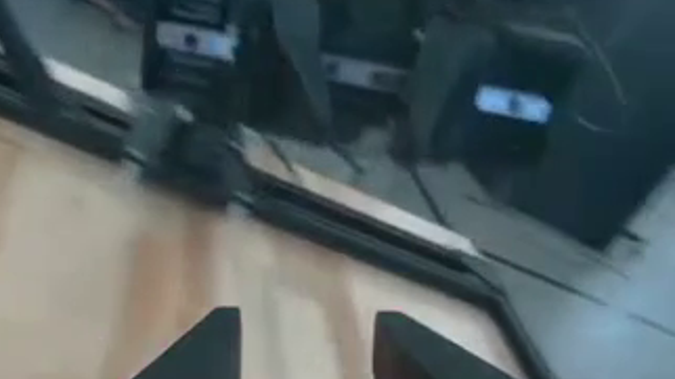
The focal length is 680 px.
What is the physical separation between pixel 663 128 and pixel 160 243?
4.084 meters

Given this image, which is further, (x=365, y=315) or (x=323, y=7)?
(x=365, y=315)

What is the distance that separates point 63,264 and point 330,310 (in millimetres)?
235

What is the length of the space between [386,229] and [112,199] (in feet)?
1.068

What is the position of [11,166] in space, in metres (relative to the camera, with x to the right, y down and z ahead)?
(-0.262, -0.019, 0.519)

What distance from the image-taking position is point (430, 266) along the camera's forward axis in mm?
745

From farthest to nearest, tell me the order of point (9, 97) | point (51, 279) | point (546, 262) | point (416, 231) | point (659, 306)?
point (659, 306)
point (546, 262)
point (416, 231)
point (9, 97)
point (51, 279)

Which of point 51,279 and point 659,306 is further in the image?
point 659,306

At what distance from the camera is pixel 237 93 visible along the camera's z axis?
30.3 cm

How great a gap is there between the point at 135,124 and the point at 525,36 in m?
0.435

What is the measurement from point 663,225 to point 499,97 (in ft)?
17.169

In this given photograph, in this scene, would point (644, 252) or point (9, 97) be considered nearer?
point (9, 97)

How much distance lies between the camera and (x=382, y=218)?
0.794 metres

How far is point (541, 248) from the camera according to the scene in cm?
415.9

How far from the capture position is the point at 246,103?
0.302m

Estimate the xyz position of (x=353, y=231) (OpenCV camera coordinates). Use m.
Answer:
(0.014, 0.044, 0.717)

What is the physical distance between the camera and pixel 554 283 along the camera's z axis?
12.428ft

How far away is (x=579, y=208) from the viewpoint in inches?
169.34

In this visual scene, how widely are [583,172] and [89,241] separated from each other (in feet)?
13.341

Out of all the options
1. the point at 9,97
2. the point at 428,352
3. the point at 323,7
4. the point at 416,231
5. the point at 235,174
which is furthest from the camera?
the point at 416,231

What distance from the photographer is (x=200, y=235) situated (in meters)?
0.582

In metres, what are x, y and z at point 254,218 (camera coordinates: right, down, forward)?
(-0.082, 0.029, 0.662)

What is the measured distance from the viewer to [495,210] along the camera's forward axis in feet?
14.134
